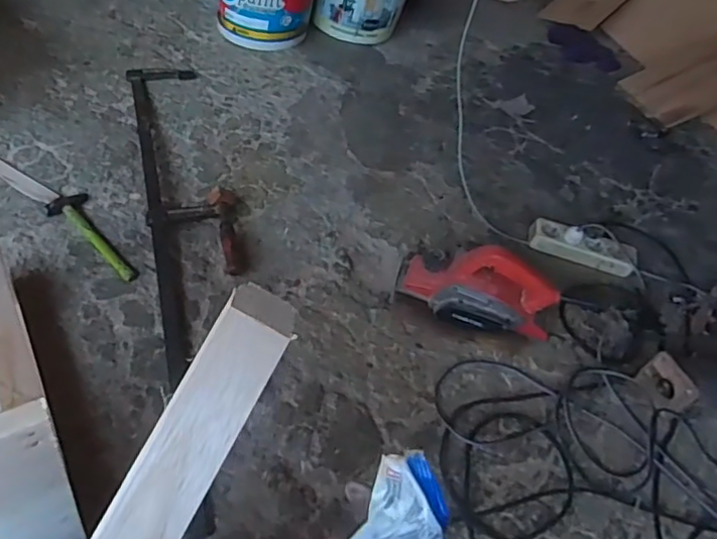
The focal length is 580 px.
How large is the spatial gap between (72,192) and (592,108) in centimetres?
137.8

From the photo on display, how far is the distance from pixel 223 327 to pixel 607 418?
867 mm

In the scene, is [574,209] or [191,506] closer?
[191,506]

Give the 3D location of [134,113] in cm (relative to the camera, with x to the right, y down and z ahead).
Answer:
(-53.3, -36.9, 128.3)

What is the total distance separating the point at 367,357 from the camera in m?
1.05

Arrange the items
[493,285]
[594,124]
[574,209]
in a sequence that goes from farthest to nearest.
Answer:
[594,124] → [574,209] → [493,285]

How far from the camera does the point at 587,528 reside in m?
0.96

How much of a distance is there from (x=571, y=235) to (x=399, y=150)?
0.41m

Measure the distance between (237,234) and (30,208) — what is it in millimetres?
408

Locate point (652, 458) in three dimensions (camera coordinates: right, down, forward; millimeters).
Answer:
(441, 284, 1031)

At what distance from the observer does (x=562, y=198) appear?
141.9 centimetres

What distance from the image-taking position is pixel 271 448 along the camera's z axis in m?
0.90

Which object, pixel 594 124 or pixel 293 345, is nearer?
pixel 293 345

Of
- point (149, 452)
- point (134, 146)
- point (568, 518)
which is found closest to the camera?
point (149, 452)

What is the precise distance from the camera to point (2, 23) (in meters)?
1.37

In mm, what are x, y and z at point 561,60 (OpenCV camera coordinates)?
(600, -639, 1823)

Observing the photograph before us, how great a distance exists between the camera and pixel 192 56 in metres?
1.48

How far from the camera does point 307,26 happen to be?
5.270ft

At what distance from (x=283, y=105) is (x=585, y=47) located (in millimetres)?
1038

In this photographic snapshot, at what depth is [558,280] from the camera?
127.6cm

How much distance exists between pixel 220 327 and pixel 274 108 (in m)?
1.11

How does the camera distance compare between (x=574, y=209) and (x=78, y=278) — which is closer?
(x=78, y=278)

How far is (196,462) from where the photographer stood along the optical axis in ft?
1.27
